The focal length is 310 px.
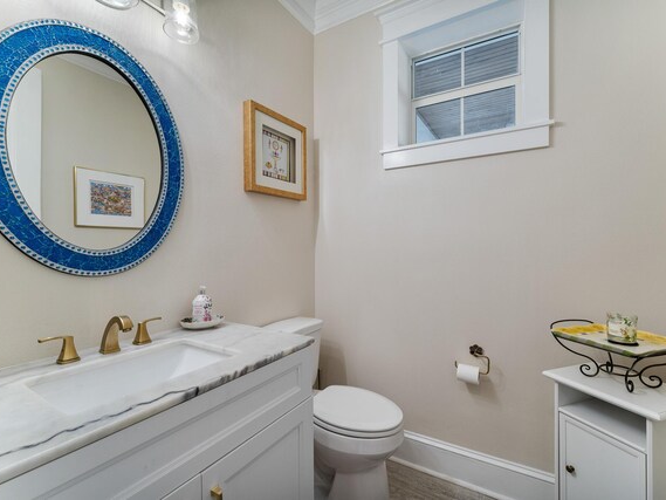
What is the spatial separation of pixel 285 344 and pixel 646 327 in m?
1.45

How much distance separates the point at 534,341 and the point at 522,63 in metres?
1.36

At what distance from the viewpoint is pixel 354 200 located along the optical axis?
1.95 m

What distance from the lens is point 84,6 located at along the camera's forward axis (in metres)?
1.02

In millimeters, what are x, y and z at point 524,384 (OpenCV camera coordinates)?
(917, 643, 1476)

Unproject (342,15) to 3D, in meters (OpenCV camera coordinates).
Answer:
(0.06, -1.46, 1.96)

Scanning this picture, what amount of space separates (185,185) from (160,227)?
0.22 m

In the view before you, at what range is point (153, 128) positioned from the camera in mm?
1201

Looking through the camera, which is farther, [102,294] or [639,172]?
[639,172]

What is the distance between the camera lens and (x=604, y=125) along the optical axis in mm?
1315

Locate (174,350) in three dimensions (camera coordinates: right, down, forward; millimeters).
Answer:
(-565, 361, 1130)

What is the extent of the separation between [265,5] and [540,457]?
2671 mm

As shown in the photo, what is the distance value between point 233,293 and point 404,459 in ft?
4.47

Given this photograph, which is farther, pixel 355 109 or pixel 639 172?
pixel 355 109

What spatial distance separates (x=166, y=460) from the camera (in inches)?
27.4

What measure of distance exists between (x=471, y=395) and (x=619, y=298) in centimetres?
80

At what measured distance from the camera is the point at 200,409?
76cm

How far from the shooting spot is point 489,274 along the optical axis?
1.56 m

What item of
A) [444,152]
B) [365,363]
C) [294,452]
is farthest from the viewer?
[365,363]

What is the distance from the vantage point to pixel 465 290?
162 centimetres

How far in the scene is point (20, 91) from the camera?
2.93 feet

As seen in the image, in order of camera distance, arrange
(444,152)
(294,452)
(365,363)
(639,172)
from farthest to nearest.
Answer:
(365,363)
(444,152)
(639,172)
(294,452)

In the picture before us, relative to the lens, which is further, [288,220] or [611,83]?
[288,220]
